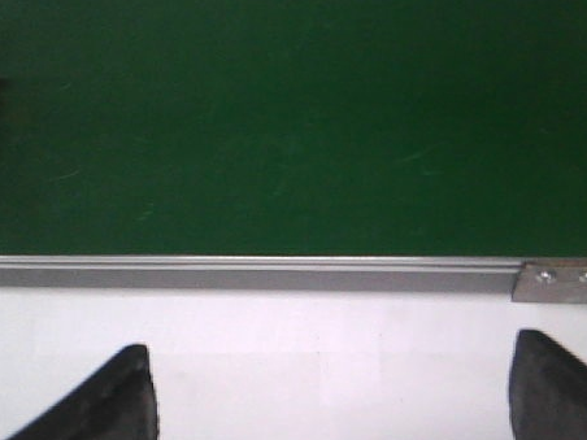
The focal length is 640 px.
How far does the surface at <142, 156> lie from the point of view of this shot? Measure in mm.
Depth: 292 mm.

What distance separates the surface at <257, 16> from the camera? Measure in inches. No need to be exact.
I'd estimate 12 in.

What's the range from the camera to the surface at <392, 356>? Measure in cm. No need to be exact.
Maybe 31 cm.

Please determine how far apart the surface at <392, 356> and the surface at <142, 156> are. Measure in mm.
My estimate is 151 mm.

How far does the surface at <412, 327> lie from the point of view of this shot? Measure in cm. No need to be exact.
The surface at <412, 327> sits about 31 cm away.

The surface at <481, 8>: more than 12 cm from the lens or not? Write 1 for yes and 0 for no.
1

